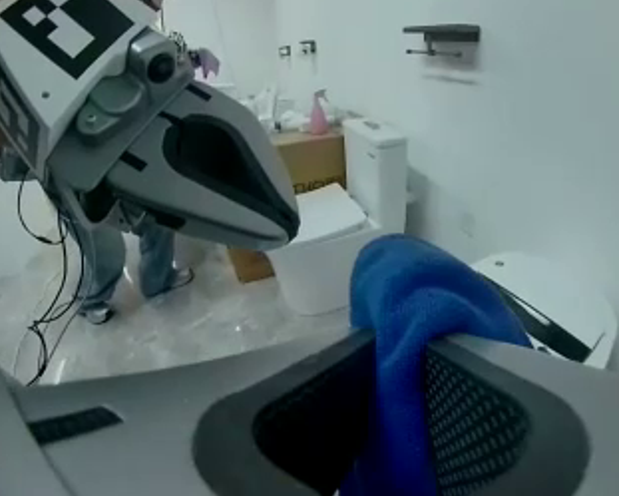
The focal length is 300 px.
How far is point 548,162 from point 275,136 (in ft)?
3.773

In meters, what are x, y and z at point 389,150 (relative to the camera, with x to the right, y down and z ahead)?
(0.261, -0.329, 0.961)

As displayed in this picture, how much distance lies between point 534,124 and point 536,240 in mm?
325

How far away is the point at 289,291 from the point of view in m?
1.325

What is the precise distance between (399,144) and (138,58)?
94.0 cm

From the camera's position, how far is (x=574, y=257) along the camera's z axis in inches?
22.23

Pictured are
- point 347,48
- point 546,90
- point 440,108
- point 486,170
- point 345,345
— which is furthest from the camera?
point 347,48

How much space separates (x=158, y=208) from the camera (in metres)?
0.155

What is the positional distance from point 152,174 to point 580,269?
0.843 metres

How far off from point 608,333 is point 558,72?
1.969 ft

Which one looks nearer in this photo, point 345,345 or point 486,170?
point 345,345

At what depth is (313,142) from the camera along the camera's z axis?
1.281m

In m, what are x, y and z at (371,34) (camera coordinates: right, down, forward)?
(0.250, -1.044, 1.238)

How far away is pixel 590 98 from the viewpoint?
1.300 feet

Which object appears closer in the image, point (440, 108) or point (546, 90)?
point (546, 90)

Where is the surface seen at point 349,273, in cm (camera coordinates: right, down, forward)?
(15.7, 10.7, 123.5)

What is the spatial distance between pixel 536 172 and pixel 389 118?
2.783ft

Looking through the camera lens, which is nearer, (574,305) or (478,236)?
(574,305)

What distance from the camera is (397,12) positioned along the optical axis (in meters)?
0.982

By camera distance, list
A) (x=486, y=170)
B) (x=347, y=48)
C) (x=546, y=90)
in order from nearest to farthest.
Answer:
(x=546, y=90) < (x=486, y=170) < (x=347, y=48)

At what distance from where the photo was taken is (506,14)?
1.690ft

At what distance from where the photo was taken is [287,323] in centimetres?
134.6

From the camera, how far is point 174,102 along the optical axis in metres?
0.171
